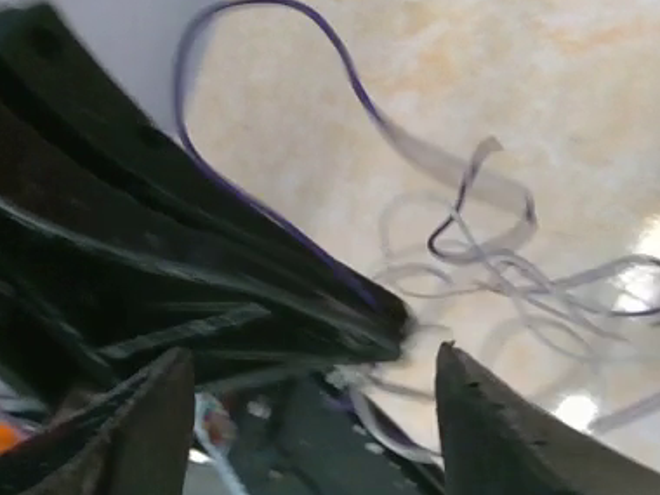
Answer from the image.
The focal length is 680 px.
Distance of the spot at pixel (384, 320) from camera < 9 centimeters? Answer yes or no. No
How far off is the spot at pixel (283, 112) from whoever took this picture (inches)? 23.2 inches
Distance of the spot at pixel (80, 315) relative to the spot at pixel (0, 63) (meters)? 0.063 meters
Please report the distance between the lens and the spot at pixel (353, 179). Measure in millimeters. 500 millimeters
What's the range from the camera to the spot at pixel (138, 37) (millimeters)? 752 millimeters
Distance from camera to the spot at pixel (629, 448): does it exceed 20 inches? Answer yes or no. No
